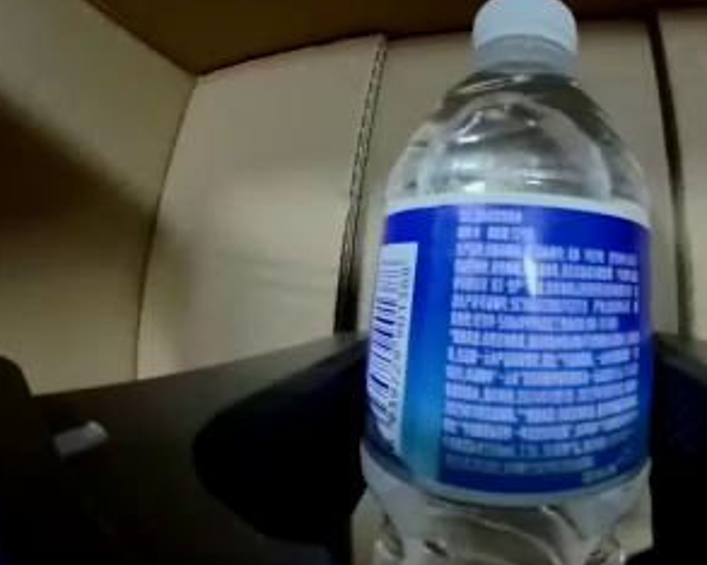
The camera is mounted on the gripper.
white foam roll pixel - white foam roll not found
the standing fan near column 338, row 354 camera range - no standing fan visible
